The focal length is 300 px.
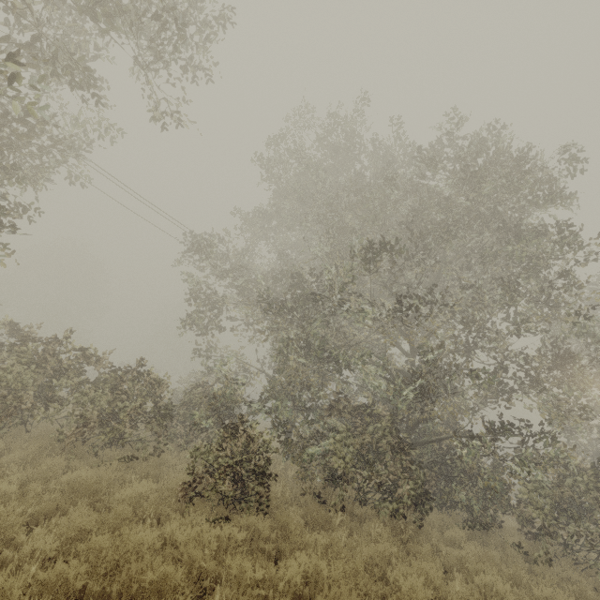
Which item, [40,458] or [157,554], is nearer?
[157,554]

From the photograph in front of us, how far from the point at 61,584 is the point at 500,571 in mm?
9132

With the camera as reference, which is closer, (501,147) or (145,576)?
(145,576)

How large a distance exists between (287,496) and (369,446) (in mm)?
2820

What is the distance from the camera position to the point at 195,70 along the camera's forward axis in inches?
324

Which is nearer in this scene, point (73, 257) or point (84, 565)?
point (84, 565)

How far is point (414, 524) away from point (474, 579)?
2209 mm

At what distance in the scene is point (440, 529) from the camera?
938 cm

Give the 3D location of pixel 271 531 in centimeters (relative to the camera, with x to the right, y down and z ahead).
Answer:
(-67, 542, 704)

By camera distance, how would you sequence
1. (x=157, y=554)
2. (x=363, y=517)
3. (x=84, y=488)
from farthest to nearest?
(x=363, y=517) > (x=84, y=488) > (x=157, y=554)

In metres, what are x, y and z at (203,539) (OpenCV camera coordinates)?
(-1.64, 4.10, 5.13)

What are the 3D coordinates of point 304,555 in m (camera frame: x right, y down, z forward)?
(0.07, 4.39, 5.16)

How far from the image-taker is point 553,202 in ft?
25.5

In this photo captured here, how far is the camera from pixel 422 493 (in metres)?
8.88

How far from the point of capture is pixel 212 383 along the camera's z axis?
12.6 meters

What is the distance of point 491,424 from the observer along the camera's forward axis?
7.64 m

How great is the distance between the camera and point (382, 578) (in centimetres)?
618

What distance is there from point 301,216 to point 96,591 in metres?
12.4

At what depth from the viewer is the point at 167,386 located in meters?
9.09

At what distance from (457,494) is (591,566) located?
3180 mm

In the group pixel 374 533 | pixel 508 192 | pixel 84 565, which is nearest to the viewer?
pixel 84 565

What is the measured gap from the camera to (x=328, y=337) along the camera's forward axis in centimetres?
998
